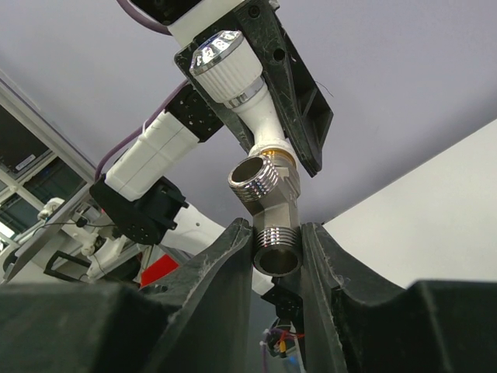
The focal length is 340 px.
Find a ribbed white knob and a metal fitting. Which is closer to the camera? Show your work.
Ribbed white knob: at (225, 65), depth ≈ 18.7 cm
Metal fitting: at (265, 179), depth ≈ 14.0 cm
Comparison: 14.0 < 18.7
Closer: metal fitting
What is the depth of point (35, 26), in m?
0.587
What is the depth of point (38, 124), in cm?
63.4
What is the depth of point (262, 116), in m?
0.208
